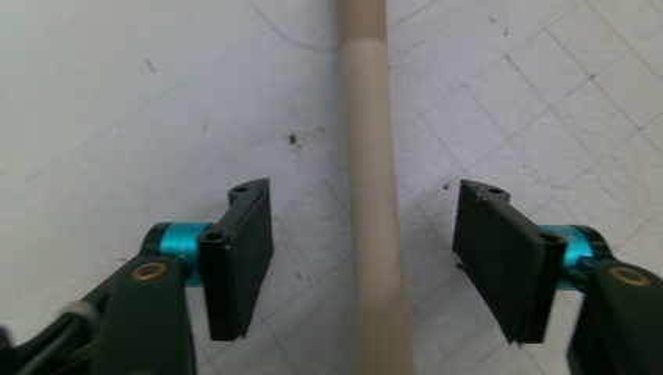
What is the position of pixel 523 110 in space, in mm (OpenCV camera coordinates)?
(66, -26, 116)

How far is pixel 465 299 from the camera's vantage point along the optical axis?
104mm

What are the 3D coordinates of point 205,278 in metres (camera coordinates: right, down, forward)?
(-0.025, 0.018, 0.066)

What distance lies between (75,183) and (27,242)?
23 millimetres

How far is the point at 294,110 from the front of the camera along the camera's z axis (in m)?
0.115

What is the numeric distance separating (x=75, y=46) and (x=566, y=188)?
0.175m

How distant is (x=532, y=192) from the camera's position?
0.362ft

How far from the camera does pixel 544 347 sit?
0.100m

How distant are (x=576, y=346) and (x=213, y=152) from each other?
107mm

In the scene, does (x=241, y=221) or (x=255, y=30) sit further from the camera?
(x=255, y=30)

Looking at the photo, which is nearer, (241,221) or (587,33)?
(241,221)

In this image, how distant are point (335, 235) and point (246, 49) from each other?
7.2cm

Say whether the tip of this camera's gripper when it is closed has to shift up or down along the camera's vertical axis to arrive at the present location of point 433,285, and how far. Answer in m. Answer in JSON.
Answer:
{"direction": "down", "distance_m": 0.023}

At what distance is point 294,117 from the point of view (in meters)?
0.114

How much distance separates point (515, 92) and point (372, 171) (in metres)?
0.060

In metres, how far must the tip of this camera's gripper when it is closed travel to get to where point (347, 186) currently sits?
0.009

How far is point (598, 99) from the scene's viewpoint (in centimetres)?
11.7

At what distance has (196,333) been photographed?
9.0 cm

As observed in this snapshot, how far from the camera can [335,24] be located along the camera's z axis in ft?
0.398

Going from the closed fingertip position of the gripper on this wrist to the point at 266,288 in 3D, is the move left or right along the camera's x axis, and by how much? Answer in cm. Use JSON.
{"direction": "left", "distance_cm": 3.0}

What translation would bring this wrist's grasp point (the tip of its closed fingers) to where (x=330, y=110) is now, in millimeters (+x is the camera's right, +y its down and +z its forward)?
(-10, -33, 2)

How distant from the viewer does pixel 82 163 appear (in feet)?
0.363

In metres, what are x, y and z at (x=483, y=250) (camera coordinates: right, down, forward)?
(0.036, 0.015, 0.079)

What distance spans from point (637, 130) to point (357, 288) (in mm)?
109
